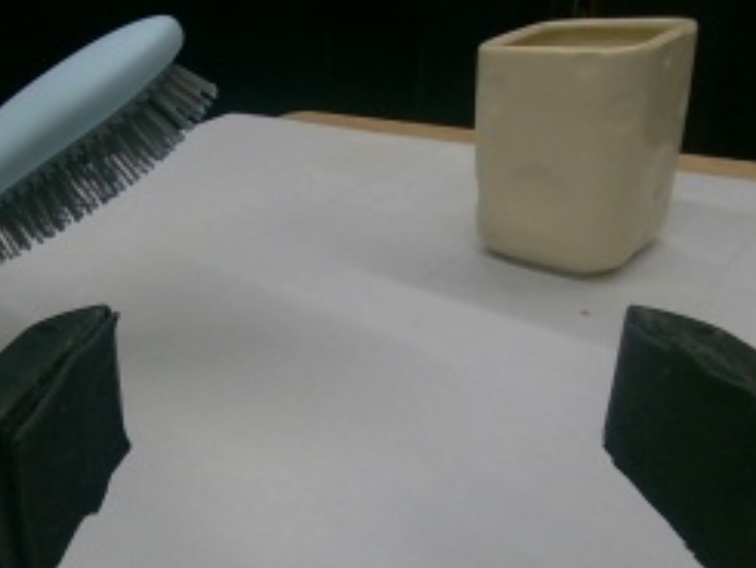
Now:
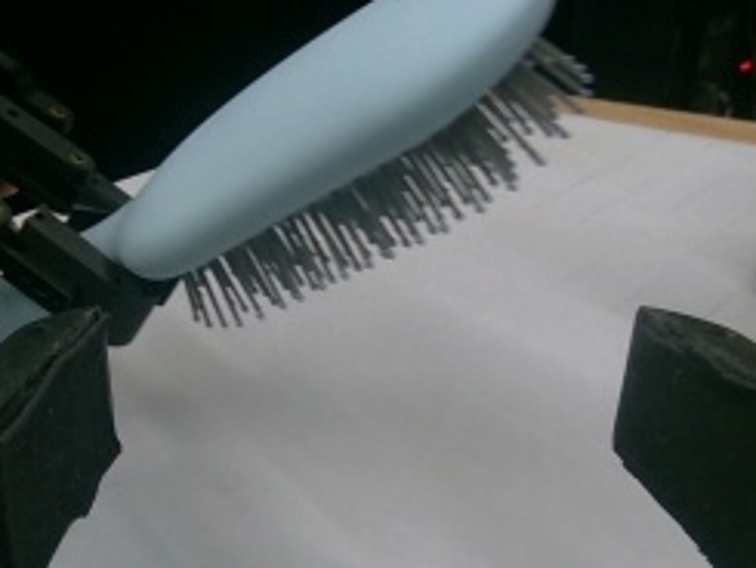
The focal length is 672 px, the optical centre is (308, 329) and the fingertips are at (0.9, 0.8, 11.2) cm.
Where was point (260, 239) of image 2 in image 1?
[10, 200]
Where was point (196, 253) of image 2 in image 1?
out of view
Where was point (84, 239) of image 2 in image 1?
out of view
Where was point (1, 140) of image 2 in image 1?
out of view
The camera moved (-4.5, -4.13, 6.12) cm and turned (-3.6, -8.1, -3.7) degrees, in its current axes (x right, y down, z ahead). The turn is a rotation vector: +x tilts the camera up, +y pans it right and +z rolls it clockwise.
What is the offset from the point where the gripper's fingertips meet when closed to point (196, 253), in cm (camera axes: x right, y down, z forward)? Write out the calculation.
In image 1: out of view, so can't triangulate
Estimated depth: about 15.8 cm
Right of the camera = (x - centre x) * depth / focal length = (196 - 308) * 15.8 / 672 = -2.6 cm
Down from the camera = (y - centre y) * depth / focal length = (253 - 329) * 15.8 / 672 = -1.8 cm
From the fingertips = (right, down, depth) - fingertips = (-2.6, -1.8, 15.8) - (0.9, 0.8, 11.2) = (-3.5, -2.6, 4.6) cm
Is that point where the fingertips would close? no
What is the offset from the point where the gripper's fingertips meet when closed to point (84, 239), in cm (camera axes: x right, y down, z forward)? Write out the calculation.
In image 1: out of view, so can't triangulate
Estimated depth: about 17.7 cm
Right of the camera = (x - centre x) * depth / focal length = (84 - 308) * 17.7 / 672 = -5.9 cm
Down from the camera = (y - centre y) * depth / focal length = (239 - 329) * 17.7 / 672 = -2.4 cm
From the fingertips = (right, down, depth) - fingertips = (-5.9, -2.4, 17.7) - (0.9, 0.8, 11.2) = (-6.8, -3.2, 6.5) cm
Is that point where the fingertips would close? no
